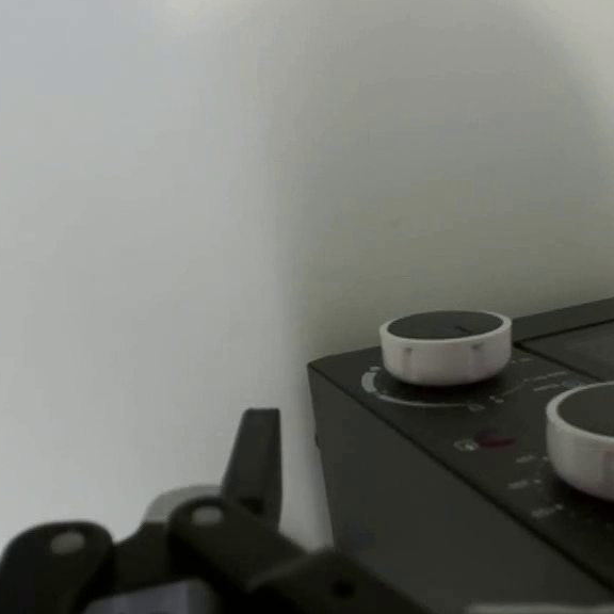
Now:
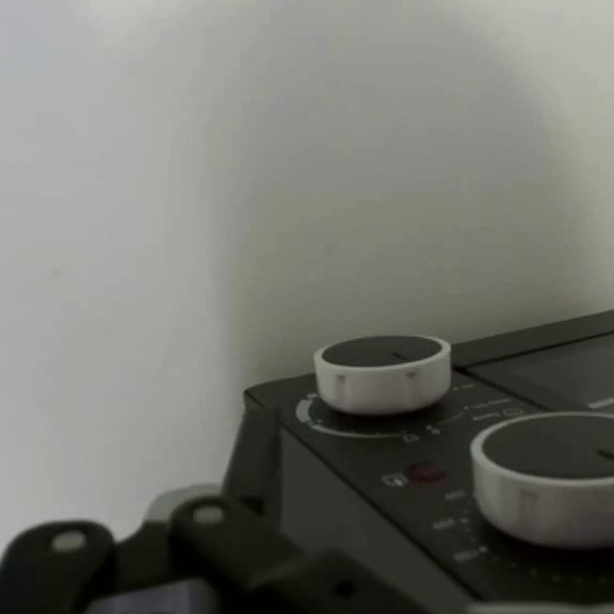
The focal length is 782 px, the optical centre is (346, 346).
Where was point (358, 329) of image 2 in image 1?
[421, 305]
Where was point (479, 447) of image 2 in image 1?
[554, 411]
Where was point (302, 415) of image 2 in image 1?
[367, 386]
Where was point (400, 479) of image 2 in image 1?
[471, 444]
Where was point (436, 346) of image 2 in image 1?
[497, 321]
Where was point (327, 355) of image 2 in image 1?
[393, 329]
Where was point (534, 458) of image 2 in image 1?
[610, 421]
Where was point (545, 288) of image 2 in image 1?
[592, 266]
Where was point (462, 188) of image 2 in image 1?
[512, 168]
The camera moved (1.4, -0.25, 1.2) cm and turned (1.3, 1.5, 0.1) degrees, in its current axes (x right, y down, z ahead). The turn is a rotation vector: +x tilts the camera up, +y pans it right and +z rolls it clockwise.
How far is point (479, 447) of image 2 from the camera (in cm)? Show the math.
Match in image 1: (554, 411)
Lens distortion: small
Corrected for the turn = (554, 411) rotated by (-1.3, -1.5, -0.1) degrees = (533, 428)
Disparity in x = 533 - 479 = 54 px
Pixels from centre = 533 - 346 = 187 px
Depth = (focal length · move right - pixels from centre · move ahead) / disparity = (782 · 1.4 - 187 · 1.2) / 54 = (1094.8 - 224.4) / 54 = 870.4 / 54 = 16.1 cm
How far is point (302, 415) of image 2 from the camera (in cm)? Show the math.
Match in image 1: (367, 386)
Lens distortion: small
Corrected for the turn = (367, 386) rotated by (-1.3, -1.5, -0.1) degrees = (347, 404)
Disparity in x = 347 - 302 = 45 px
Pixels from centre = 347 - 346 = 1 px
Depth = (focal length · move right - pixels from centre · move ahead) / disparity = (782 · 1.4 - 1 · 1.2) / 45 = (1094.8 - 1.2) / 45 = 1093.6 / 45 = 24.3 cm
